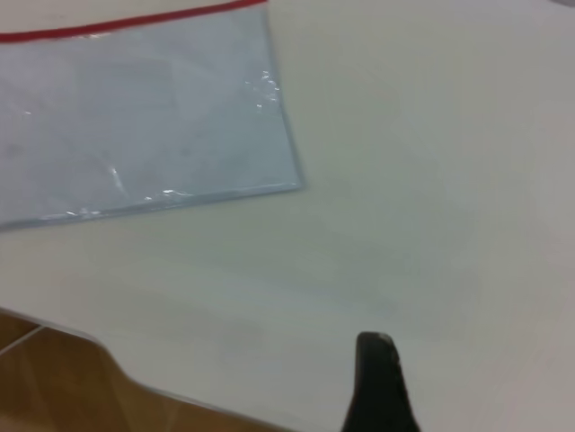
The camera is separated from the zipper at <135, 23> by 60.2 cm.
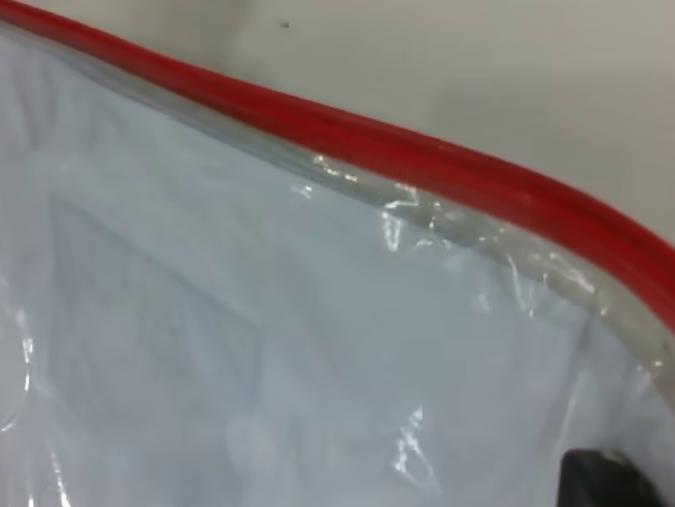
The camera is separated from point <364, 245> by 27.4 cm.
